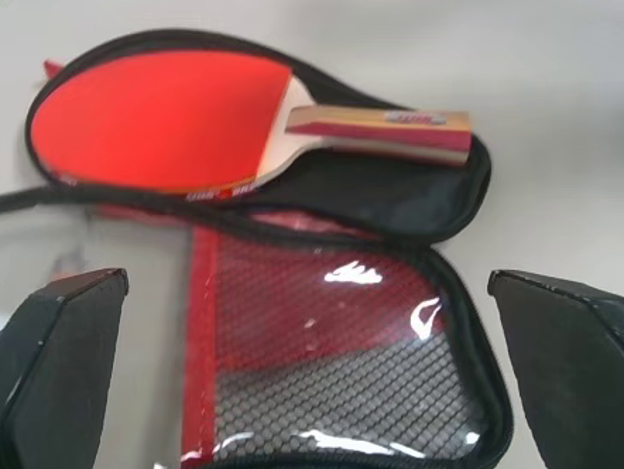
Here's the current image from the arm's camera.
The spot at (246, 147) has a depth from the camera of 29.7 cm.
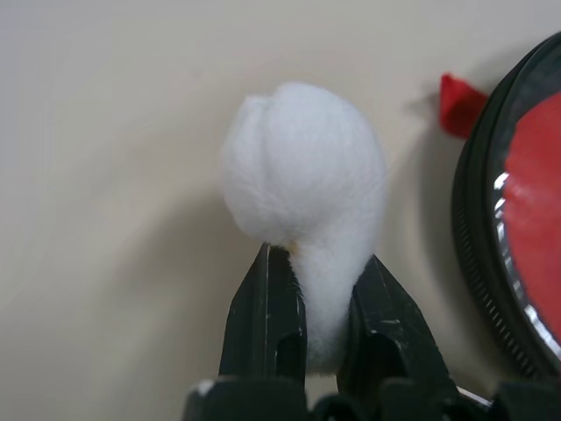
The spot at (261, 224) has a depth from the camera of 6.8 cm.
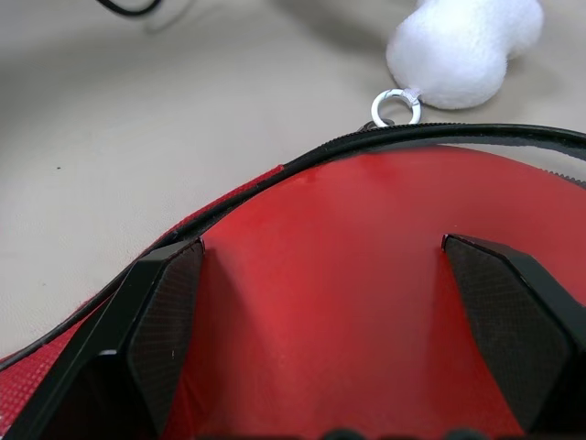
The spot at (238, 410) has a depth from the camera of 8.2 cm.
